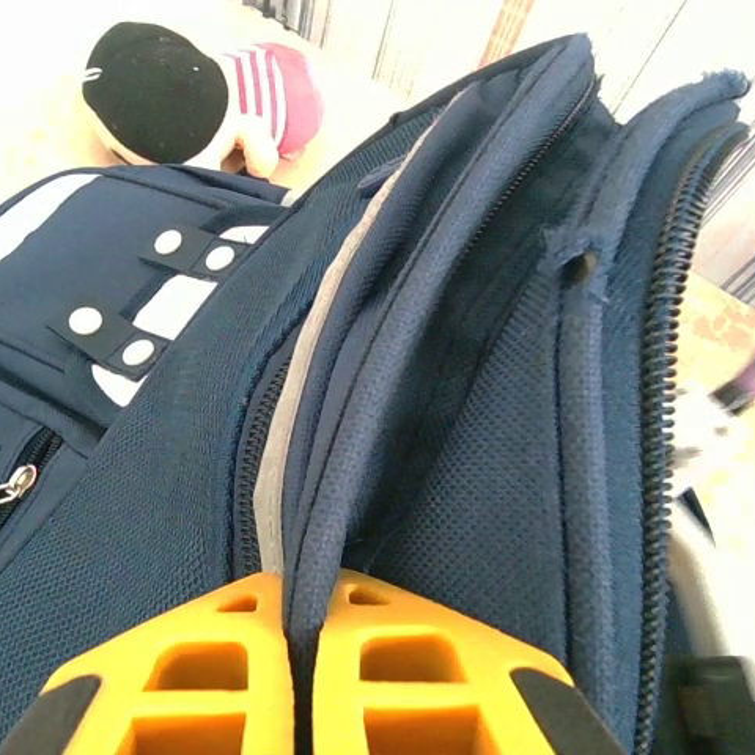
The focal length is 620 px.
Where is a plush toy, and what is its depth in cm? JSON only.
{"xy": [169, 103], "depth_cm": 40.7}
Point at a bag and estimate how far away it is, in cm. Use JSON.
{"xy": [420, 381], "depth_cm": 9.0}
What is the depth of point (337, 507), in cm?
7.5
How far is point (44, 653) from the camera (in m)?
0.16
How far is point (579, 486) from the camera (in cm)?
7.6
